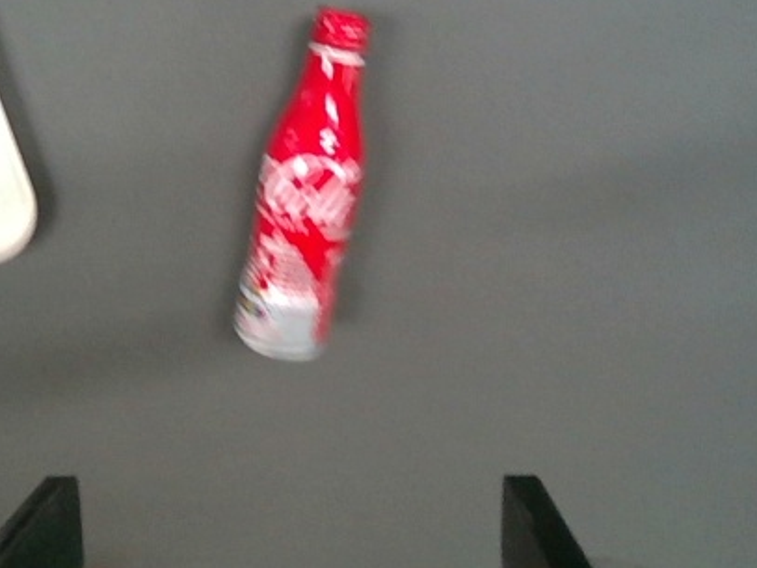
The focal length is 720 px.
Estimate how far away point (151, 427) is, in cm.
46.7
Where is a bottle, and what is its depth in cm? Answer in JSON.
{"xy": [309, 190], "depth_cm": 36.3}
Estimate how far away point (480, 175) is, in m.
0.426
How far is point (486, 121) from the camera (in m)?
0.414
